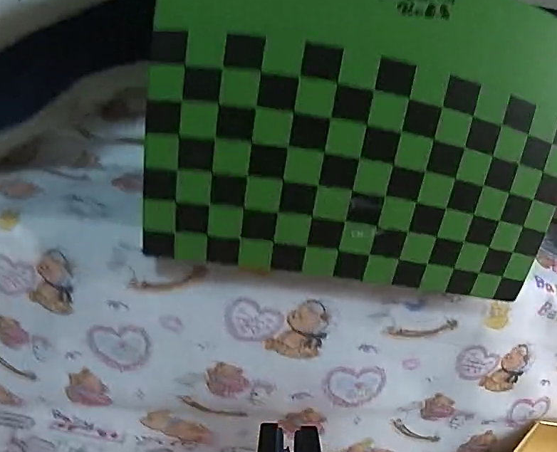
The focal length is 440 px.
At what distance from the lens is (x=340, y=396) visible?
9.14 inches

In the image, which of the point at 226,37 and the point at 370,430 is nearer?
the point at 226,37

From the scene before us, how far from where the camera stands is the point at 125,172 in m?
0.267

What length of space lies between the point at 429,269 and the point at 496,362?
0.321 feet

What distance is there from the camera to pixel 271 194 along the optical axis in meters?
0.165

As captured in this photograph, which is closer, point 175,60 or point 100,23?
point 175,60

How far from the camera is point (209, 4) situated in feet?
0.444

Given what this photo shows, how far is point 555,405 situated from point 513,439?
39 millimetres

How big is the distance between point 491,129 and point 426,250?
0.189 ft

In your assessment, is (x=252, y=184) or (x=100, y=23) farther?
(x=100, y=23)

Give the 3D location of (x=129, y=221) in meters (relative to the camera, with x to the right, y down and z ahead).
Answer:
(-0.071, -0.004, 0.202)

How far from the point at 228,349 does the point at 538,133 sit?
17.9 cm

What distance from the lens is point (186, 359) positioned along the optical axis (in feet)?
0.719

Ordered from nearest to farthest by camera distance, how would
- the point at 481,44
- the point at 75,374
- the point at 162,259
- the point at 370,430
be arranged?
the point at 481,44 → the point at 162,259 → the point at 75,374 → the point at 370,430

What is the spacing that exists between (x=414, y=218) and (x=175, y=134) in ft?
0.316

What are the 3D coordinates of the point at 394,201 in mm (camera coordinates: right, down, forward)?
(45, -10, 166)

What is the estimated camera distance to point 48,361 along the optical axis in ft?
0.719

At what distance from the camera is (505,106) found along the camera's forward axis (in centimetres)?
14.9

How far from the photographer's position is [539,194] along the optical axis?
164mm

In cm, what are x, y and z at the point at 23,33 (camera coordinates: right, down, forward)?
(-12.4, -10.4, 17.8)

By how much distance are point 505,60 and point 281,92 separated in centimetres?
8.4

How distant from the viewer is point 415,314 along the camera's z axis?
0.212 metres

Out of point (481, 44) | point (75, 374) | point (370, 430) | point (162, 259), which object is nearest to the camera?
point (481, 44)
